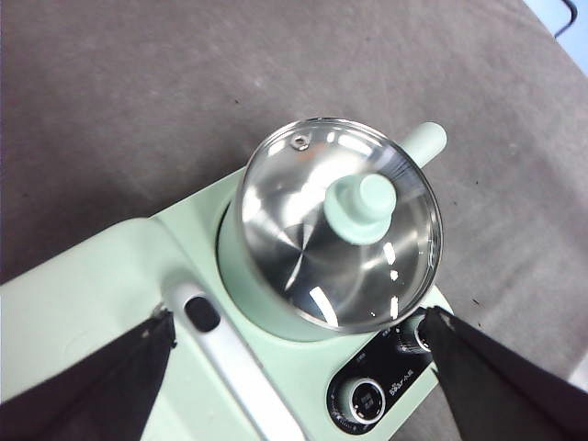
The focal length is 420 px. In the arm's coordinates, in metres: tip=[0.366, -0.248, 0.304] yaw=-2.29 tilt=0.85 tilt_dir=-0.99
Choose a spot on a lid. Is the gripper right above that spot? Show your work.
Lid: pixel (337, 210)
Where the gripper would land: (230, 373)
Offset right in the picture ≈ 0.055 m
Offset up in the picture ≈ 0.096 m
Picture right, in the arm's axes = (cos(yaw), sin(yaw)) = (cos(-2.29), sin(-2.29)) = (-0.659, -0.752)
Picture up, in the arm's axes = (-sin(yaw), cos(yaw)) = (0.752, -0.659)
Move = offset right × picture right + offset up × picture up = 0.055 × (-0.659, -0.752) + 0.096 × (0.752, -0.659) = (0.036, -0.105) m
Target = tip + move = (0.366, -0.248) + (0.036, -0.105) = (0.402, -0.353) m
Distance to move = √(0.036² + (-0.105)²) = 0.111 m
Lined up (within 0.02 m)? 0.111 ≥ 0.02, so no
